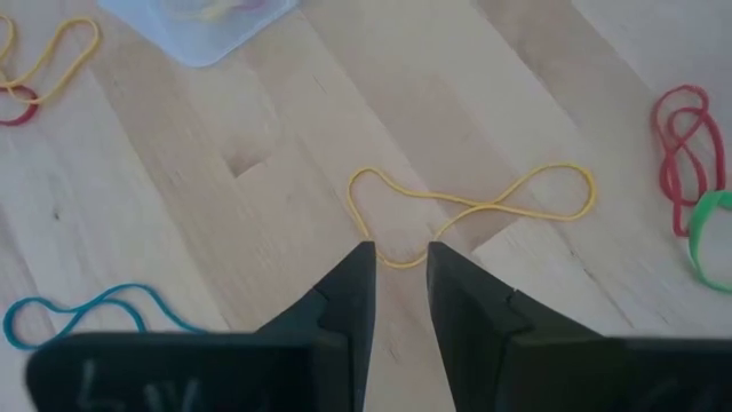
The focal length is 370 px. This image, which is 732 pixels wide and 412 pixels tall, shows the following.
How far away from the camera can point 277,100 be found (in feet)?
0.766

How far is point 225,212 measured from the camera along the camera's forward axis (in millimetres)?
223

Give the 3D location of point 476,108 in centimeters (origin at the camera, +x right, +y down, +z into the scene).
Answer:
(6.7, -5.7, 22.1)

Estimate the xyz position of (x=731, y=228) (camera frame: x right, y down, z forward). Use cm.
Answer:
(19.6, 1.3, 19.7)

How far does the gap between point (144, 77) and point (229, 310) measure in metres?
0.164

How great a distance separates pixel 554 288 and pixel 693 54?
6.34 inches

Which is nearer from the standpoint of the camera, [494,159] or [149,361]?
[149,361]

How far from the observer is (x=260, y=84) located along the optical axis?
237 millimetres

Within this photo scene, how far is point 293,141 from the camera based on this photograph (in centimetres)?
22.8

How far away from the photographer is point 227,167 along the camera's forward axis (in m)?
0.228

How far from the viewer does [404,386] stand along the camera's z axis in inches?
7.77

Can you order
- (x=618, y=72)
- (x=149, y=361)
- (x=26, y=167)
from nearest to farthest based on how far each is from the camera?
(x=149, y=361), (x=618, y=72), (x=26, y=167)

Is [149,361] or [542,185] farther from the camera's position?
[542,185]

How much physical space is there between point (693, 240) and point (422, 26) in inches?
7.58

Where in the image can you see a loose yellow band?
(480, 206)

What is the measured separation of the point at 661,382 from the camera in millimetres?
35

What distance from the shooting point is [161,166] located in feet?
0.762

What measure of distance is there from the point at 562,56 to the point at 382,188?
0.441ft
